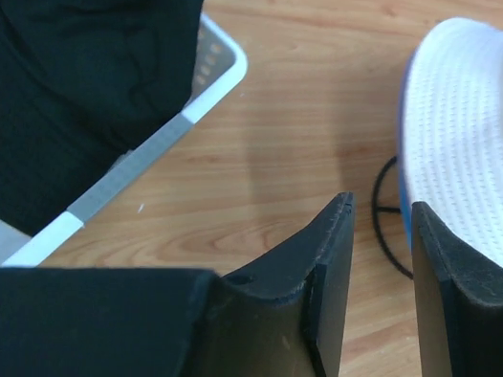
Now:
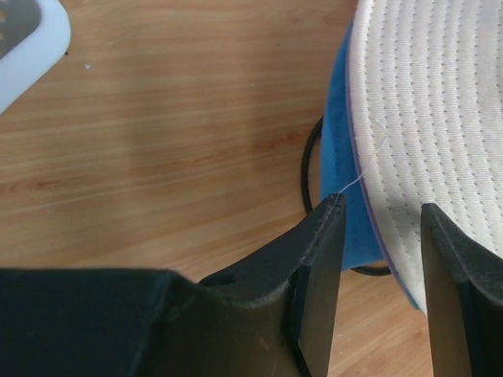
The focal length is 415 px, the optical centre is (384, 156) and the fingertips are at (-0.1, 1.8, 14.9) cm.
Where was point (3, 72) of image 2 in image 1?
[208, 93]
